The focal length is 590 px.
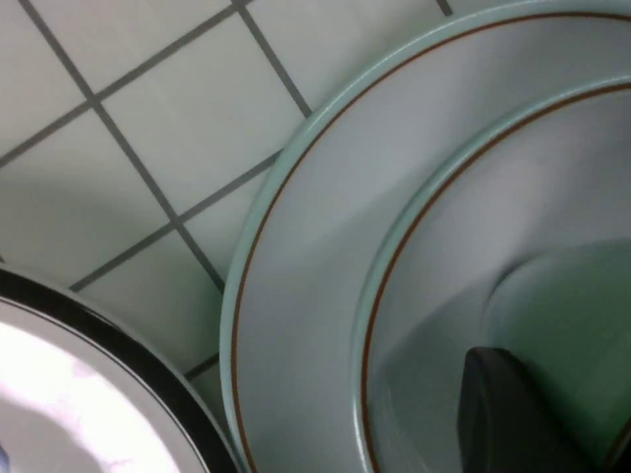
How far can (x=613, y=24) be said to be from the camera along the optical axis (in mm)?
152

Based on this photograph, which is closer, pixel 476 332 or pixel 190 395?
pixel 190 395

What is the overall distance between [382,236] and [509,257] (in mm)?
37

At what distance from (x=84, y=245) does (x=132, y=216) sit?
0.050ft

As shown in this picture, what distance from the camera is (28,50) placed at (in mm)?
155

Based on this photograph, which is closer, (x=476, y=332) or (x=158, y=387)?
(x=158, y=387)

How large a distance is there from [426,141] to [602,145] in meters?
0.048

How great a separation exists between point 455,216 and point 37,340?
0.375ft

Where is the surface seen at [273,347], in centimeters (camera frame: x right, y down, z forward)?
(-1.1, 2.9, 15.5)

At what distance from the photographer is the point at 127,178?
16.2 cm

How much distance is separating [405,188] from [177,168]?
0.063m

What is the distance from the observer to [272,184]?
0.494 ft

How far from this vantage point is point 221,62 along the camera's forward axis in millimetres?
161

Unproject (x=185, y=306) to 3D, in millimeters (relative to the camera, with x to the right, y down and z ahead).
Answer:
(-37, 20, 166)

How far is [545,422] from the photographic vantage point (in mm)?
91

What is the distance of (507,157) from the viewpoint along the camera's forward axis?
0.162 metres

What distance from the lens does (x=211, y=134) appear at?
6.41 inches

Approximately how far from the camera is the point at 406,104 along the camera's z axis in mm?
154

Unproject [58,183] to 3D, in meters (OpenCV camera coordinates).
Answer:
(-0.069, -0.014, 0.160)
